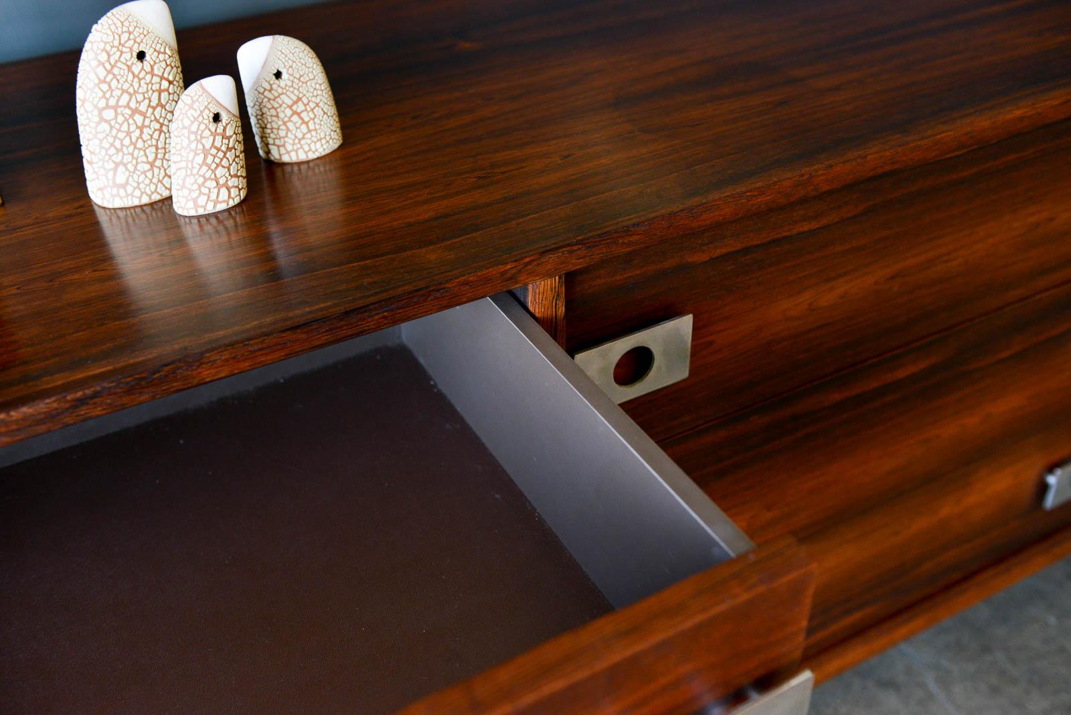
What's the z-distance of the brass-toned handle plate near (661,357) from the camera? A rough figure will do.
89 cm.

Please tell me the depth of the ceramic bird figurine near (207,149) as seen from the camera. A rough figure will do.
80 cm.

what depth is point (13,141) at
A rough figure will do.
91 cm.

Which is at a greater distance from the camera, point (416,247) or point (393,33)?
Point (393,33).

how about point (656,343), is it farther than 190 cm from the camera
No.

